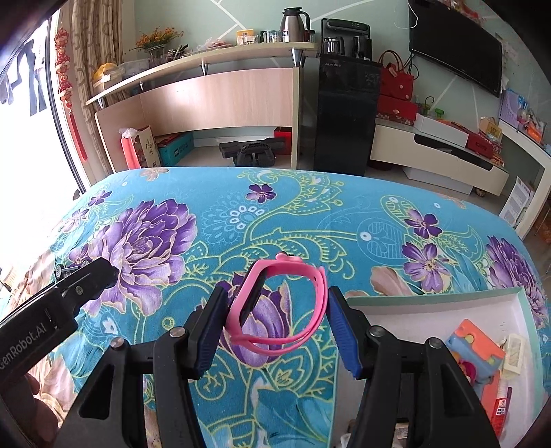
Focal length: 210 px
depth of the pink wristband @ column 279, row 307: 190 mm.
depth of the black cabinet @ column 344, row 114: 940 mm.
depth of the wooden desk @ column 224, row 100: 1125 mm.
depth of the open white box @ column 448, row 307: 157 mm.
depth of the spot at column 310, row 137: 1336 mm.
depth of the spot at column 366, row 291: 194 mm.
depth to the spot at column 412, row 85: 857 mm.
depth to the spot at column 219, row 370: 146 mm.
